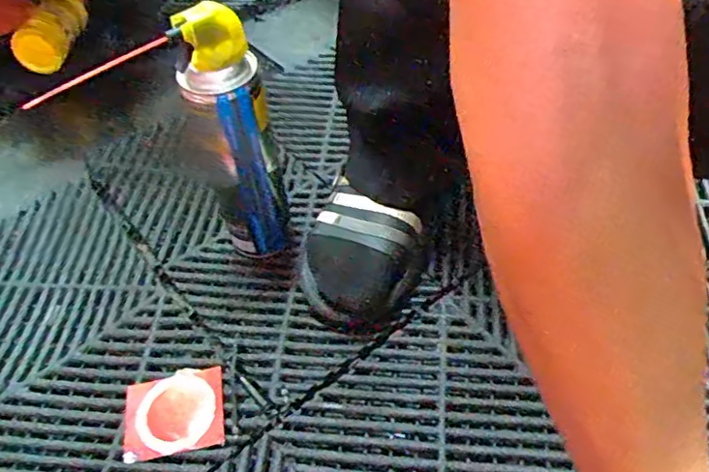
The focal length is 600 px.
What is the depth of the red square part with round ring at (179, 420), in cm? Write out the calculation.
Endpoints: (123, 416), (223, 415)
Real size: about 8.6 cm
Size in pixels = sqrt((223 - 123)^2 + (416 - 415)^2) = 100 px
Depth = focal length * real size / size in pixels = 600 * 8.6 / 100 = 51.6 cm
